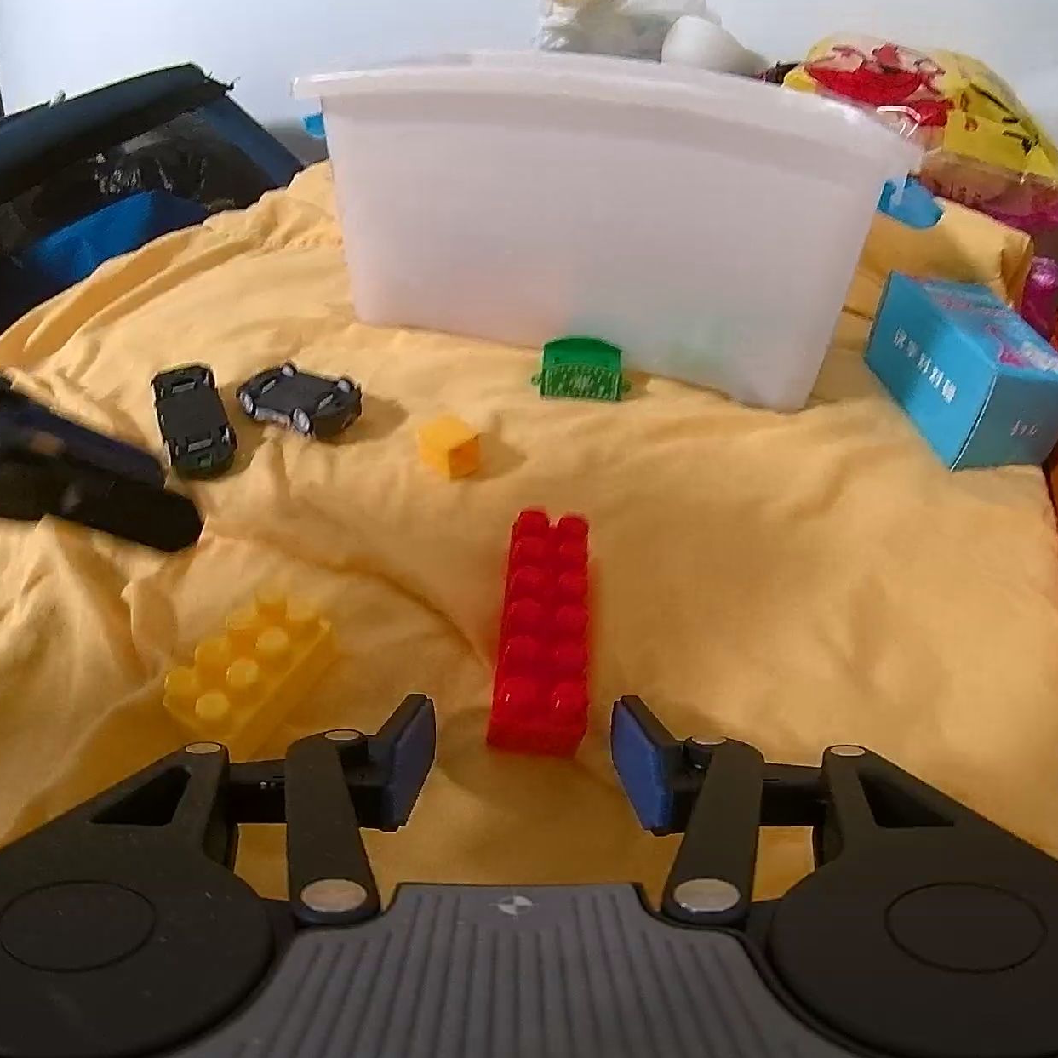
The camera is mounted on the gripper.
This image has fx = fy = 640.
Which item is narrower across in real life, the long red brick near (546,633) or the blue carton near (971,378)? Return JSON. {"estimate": "long red brick"}
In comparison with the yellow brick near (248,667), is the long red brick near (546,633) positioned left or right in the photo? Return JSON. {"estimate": "right"}
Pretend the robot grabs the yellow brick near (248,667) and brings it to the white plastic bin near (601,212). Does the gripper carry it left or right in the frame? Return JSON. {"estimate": "right"}
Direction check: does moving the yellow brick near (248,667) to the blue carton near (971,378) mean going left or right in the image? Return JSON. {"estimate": "right"}
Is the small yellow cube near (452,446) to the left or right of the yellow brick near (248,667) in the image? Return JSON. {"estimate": "right"}
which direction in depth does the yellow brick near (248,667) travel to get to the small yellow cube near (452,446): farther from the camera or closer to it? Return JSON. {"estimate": "farther"}
